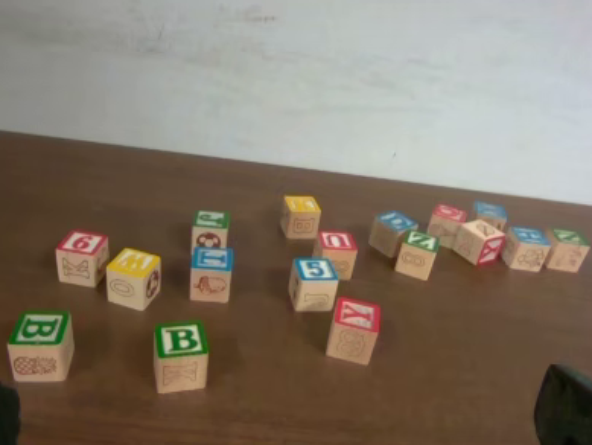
the spot at pixel (x=539, y=412) z distance from camera: 9.4 centimetres
the spot at pixel (x=8, y=281) z distance from camera: 35.9 centimetres
the spot at pixel (x=104, y=80) z distance from camera: 56.9 centimetres
the spot at pixel (x=436, y=169) z distance from camera: 63.0 centimetres
the spot at pixel (x=183, y=37) z distance from camera: 54.7 centimetres
the spot at pixel (x=531, y=346) z distance from camera: 39.0 centimetres
the spot at pixel (x=486, y=282) range from camera: 46.1 centimetres
